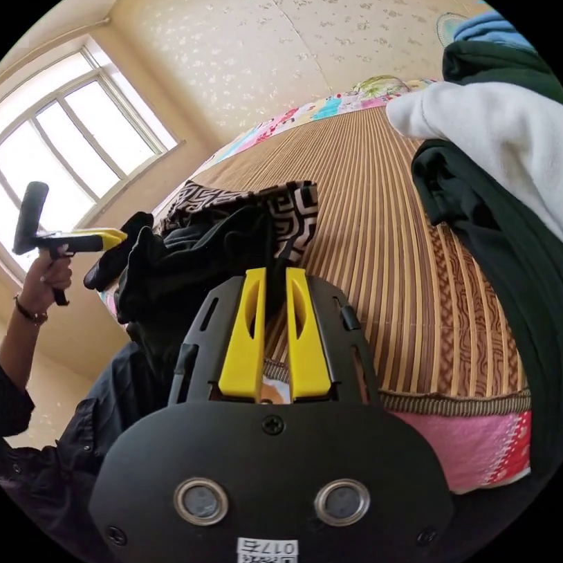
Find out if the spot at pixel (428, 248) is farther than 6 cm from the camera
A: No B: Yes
B

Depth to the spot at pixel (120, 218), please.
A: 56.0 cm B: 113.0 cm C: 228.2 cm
B

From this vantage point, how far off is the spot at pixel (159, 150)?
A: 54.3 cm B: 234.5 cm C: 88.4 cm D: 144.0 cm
D

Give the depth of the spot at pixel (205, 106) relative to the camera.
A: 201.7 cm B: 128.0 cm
B

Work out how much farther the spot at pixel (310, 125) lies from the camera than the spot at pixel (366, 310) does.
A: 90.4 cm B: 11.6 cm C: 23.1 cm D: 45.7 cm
D

